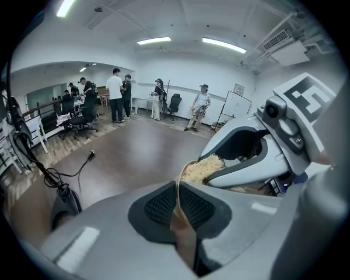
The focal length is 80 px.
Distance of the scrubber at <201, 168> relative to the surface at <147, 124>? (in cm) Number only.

71

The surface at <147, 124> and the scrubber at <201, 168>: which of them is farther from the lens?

surface at <147, 124>

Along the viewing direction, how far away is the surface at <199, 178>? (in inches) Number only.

4

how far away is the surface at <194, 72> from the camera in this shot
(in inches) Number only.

109

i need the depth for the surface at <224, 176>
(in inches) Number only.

3

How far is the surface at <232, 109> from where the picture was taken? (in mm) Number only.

2697

